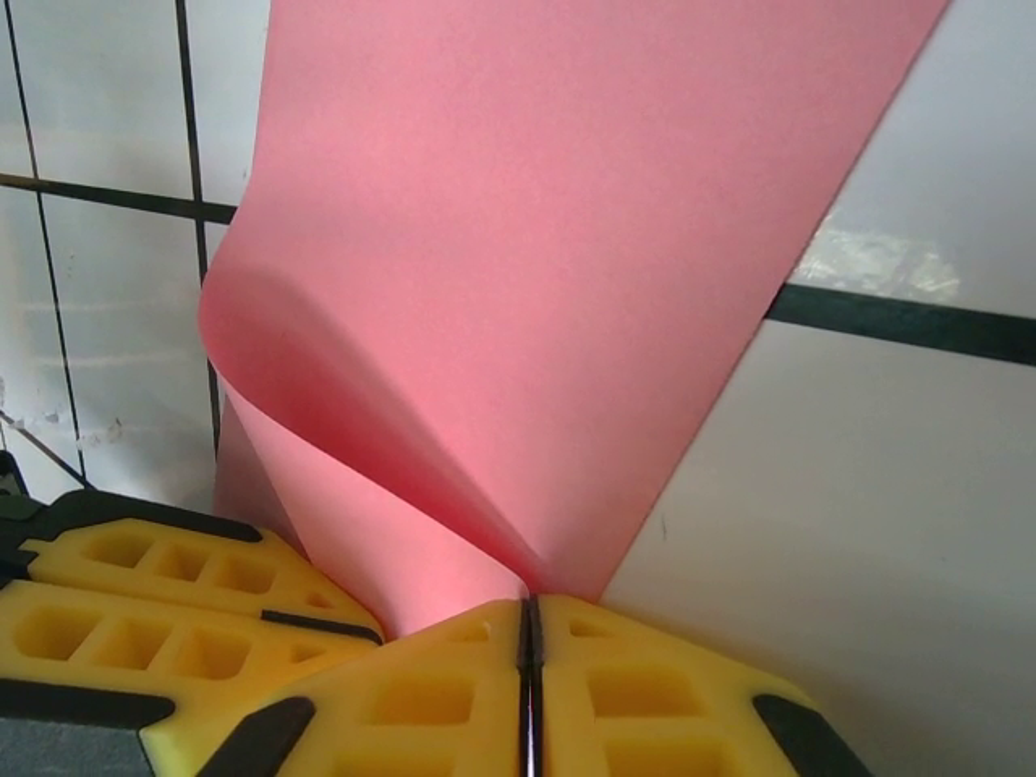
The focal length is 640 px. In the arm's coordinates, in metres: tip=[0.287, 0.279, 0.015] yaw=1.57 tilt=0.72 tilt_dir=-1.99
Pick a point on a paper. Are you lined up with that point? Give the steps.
Paper: pixel (551, 243)
Going straight down, the gripper lands at: (549, 618)
Offset right in the image ≈ 0.003 m
Offset up in the image ≈ 0.055 m
Image right, in the arm's axes = (cos(yaw), sin(yaw)) = (cos(1.57), sin(1.57)) = (0.001, 1.000)
Image up, in the arm's axes = (-sin(yaw), cos(yaw)) = (-1.000, 0.001)
Move = offset right * image right + offset up * image up = 0.003 * (0.001, 1.000) + 0.055 * (-1.000, 0.001) = (-0.055, 0.003) m
Goal = tip + move = (0.287, 0.279) + (-0.055, 0.003) = (0.232, 0.282) m
Length of the move = sqrt((-0.055)^2 + 0.003^2) = 0.055 m
Lined up (within 0.02 m)? 0.055 >= 0.02, so no
